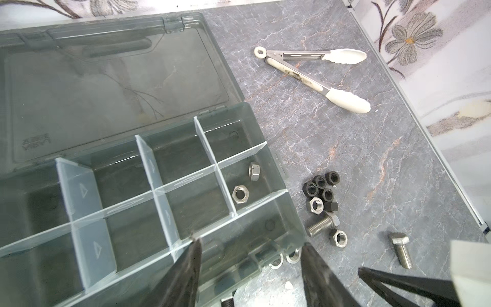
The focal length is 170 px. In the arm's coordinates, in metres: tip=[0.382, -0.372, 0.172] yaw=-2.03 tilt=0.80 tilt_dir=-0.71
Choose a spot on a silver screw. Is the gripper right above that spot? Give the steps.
Silver screw: pixel (399, 239)
Spot straight below the gripper: (221, 225)
Offset right in the image ≈ 0.287 m
Offset up in the image ≈ -0.026 m
Image right, in the arm's axes = (cos(yaw), sin(yaw)) = (cos(-2.03), sin(-2.03)) = (-0.443, -0.896)
Image up, in the arm's axes = (-sin(yaw), cos(yaw)) = (0.896, -0.443)
Move = offset right × image right + offset up × image up = 0.287 × (-0.443, -0.896) + (-0.026) × (0.896, -0.443) = (-0.150, -0.246) m
Goal = tip + move = (0.382, -0.372) + (-0.150, -0.246) = (0.232, -0.618) m
Length of the move = √((-0.150)² + (-0.246)²) = 0.288 m
Lined up (within 0.02 m)? 0.288 ≥ 0.02, so no
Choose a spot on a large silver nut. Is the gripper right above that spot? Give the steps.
Large silver nut: pixel (316, 205)
Spot straight below the gripper: (221, 225)
Offset right in the image ≈ 0.153 m
Offset up in the image ≈ 0.025 m
Image right, in the arm's axes = (cos(yaw), sin(yaw)) = (cos(-2.03), sin(-2.03)) = (-0.443, -0.896)
Image up, in the arm's axes = (-sin(yaw), cos(yaw)) = (0.896, -0.443)
Move = offset right × image right + offset up × image up = 0.153 × (-0.443, -0.896) + 0.025 × (0.896, -0.443) = (-0.045, -0.148) m
Goal = tip + move = (0.382, -0.372) + (-0.045, -0.148) = (0.337, -0.520) m
Length of the move = √((-0.045)² + (-0.148)²) = 0.155 m
Lined up (within 0.02 m)? 0.155 ≥ 0.02, so no
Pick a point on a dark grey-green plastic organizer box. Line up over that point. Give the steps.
Dark grey-green plastic organizer box: pixel (132, 139)
Spot straight below the gripper: (221, 225)
Offset right in the image ≈ -0.117 m
Offset up in the image ≈ 0.098 m
Image right, in the arm's axes = (cos(yaw), sin(yaw)) = (cos(-2.03), sin(-2.03)) = (-0.443, -0.896)
Image up, in the arm's axes = (-sin(yaw), cos(yaw)) = (0.896, -0.443)
Move = offset right × image right + offset up × image up = -0.117 × (-0.443, -0.896) + 0.098 × (0.896, -0.443) = (0.140, 0.061) m
Goal = tip + move = (0.382, -0.372) + (0.140, 0.061) = (0.522, -0.311) m
Length of the move = √(0.140² + 0.061²) = 0.153 m
Lined up already (within 0.02 m)? 0.153 ≥ 0.02, so no
